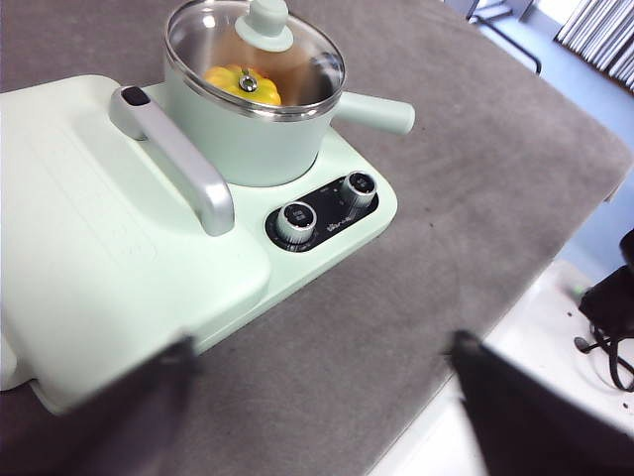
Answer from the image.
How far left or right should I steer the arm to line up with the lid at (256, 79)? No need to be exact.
Left by 6 cm.
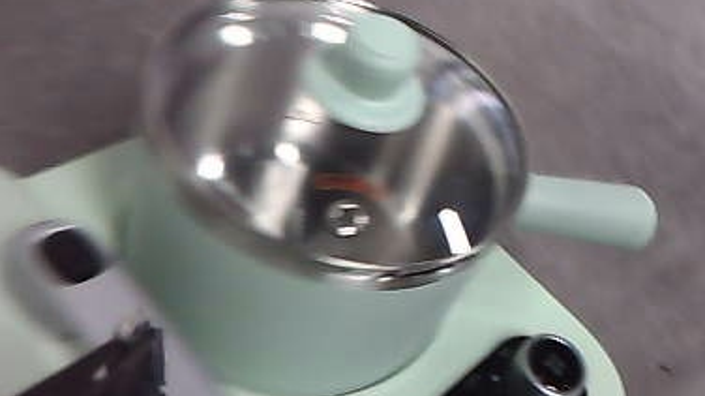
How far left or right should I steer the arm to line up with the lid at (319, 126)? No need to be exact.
Left by 5 cm.
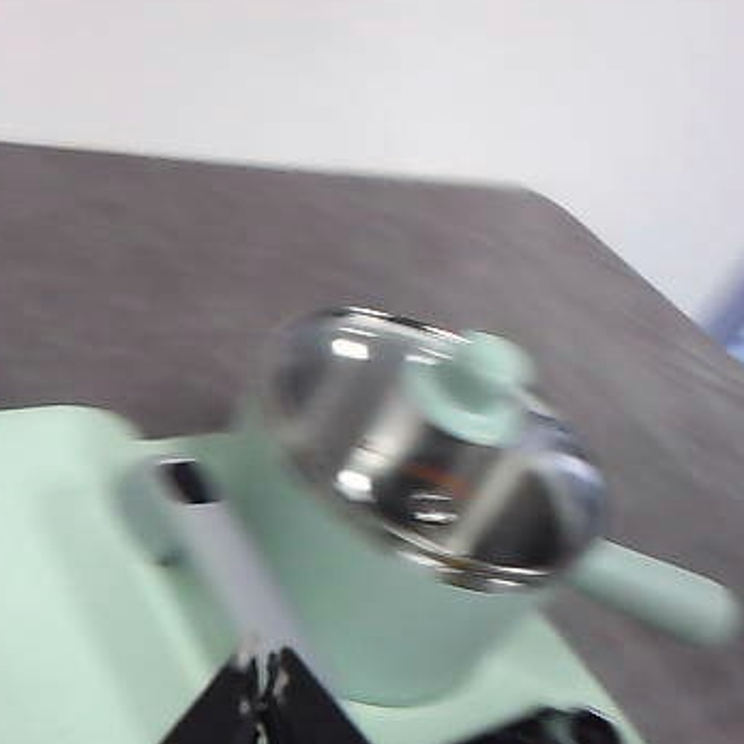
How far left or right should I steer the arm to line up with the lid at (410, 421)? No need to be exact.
Right by 6 cm.
